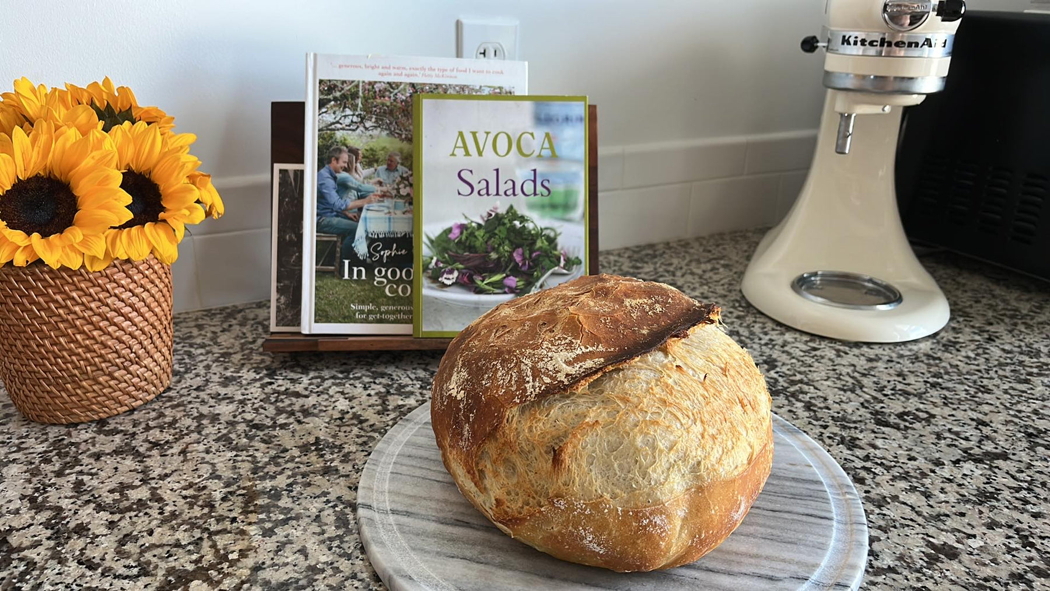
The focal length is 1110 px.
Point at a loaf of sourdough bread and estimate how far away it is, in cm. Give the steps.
Location: (605, 423)
Edges: (435, 382), (769, 464)
Size in pixels = √((769 - 435)² + (464 - 382)²) = 344 px
Actual size ≈ 22.3 cm
Distance from the camera = focal length × actual size / size in pixels = 1110 × 22.3 / 344 = 72.0 cm
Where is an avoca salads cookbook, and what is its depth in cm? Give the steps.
Location: (494, 202)
Edges: (455, 334), (528, 97)
Size in pixels = √((528 - 455)² + (334 - 97)²) = 248 px
Actual size ≈ 22.0 cm
Distance from the camera = focal length × actual size / size in pixels = 1110 × 22.0 / 248 = 98.5 cm
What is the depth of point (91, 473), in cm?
81.3
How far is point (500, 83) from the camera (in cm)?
98.8
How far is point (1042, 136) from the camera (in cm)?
109.8
